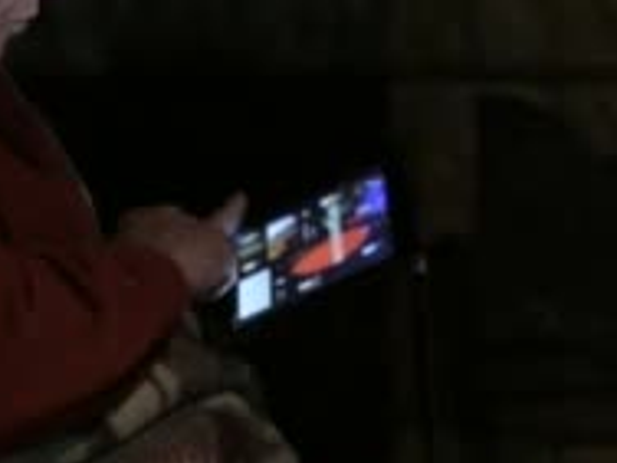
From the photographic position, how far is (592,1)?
8.84 ft

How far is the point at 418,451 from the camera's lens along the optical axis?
2855 millimetres

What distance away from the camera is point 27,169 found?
117 cm

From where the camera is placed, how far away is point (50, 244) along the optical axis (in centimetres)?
115

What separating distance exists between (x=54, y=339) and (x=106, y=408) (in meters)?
0.06

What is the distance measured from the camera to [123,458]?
1142mm

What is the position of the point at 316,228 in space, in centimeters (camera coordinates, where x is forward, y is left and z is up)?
(189, -1, 0)

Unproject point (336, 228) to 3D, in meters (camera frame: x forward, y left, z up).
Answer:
(1.92, -0.03, 0.00)

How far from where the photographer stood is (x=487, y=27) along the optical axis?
2763mm

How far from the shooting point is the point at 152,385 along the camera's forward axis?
1.19 m

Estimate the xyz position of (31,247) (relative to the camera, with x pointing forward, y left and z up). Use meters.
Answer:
(1.14, 0.15, -0.01)

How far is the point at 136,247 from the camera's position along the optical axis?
1189mm

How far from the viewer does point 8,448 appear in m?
1.10

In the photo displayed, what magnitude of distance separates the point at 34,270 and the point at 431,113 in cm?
175
